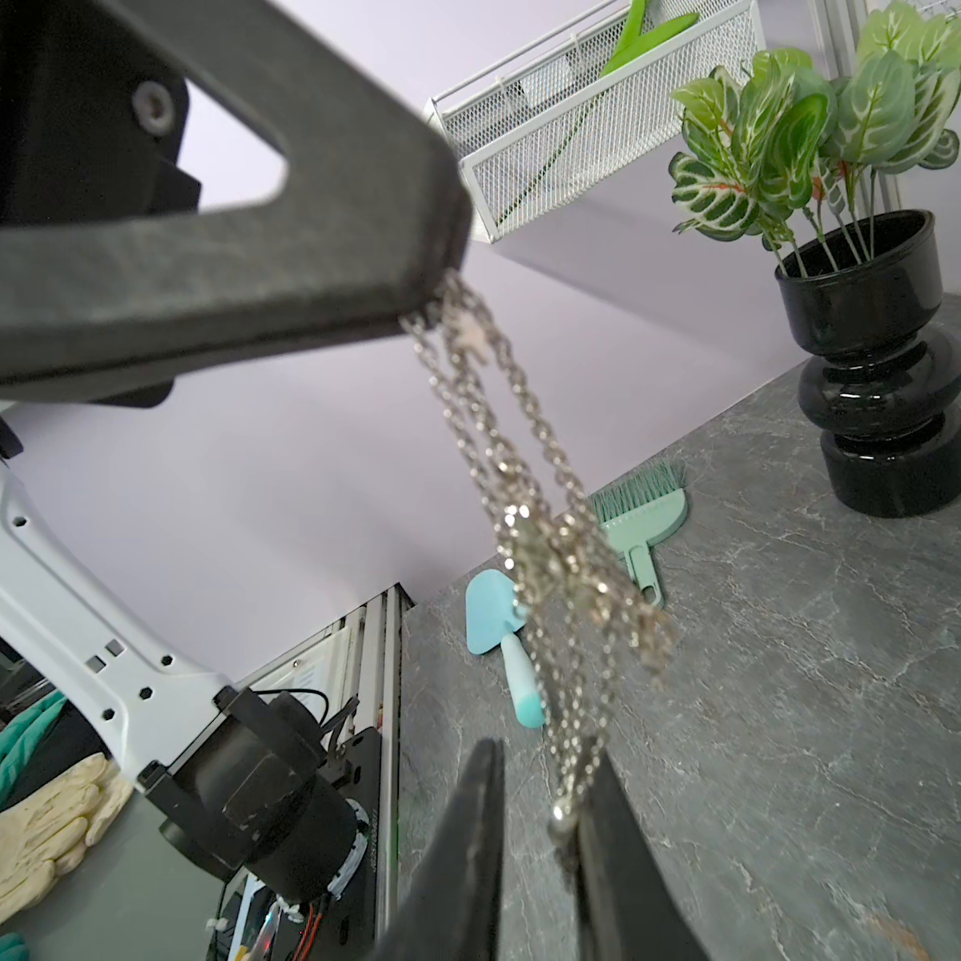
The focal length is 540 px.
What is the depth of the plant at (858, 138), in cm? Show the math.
True size ≈ 17.7 cm
Edge pixels: (679, 206), (956, 102)
Size in pixels = √((956 - 679)² + (206 - 102)²) = 296 px
Depth = focal length × true size / size in pixels = 540 × 17.7 / 296 = 32.3 cm
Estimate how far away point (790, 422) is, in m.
0.547
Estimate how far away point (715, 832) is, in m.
0.287
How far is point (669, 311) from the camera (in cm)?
62.1
